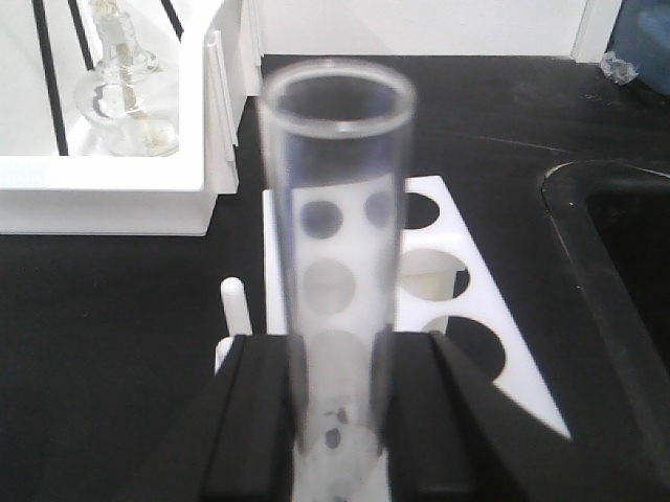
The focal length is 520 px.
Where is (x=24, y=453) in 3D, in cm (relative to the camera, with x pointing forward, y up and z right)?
(22.1, -9.0, -13.2)

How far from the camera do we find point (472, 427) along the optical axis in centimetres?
7.7

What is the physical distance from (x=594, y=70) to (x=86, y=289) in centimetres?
46.5

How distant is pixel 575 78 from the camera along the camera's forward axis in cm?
47.4

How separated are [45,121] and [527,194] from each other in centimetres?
34.1

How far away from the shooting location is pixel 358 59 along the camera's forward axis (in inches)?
20.22

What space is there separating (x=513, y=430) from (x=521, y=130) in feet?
1.236

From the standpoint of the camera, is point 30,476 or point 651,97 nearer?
point 30,476

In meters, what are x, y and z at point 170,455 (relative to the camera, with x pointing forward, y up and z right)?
(0.073, -0.030, -0.023)

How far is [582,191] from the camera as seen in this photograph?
0.353m

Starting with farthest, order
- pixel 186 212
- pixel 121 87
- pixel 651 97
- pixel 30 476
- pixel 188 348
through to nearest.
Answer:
pixel 651 97
pixel 121 87
pixel 186 212
pixel 188 348
pixel 30 476

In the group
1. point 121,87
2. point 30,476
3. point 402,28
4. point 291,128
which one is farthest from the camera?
point 402,28

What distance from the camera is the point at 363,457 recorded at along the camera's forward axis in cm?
10.2

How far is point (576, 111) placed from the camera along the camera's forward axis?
1.415ft

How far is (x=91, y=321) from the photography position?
0.272 m

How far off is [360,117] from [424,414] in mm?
50

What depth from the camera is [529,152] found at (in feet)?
1.274

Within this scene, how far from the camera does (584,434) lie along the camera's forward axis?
0.740 feet

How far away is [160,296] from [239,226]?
0.067 m

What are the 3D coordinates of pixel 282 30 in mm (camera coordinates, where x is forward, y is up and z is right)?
(504, 205, -54)

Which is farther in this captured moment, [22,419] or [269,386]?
[22,419]

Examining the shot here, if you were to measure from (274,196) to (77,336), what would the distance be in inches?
8.97

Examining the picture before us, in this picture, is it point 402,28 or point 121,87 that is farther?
point 402,28
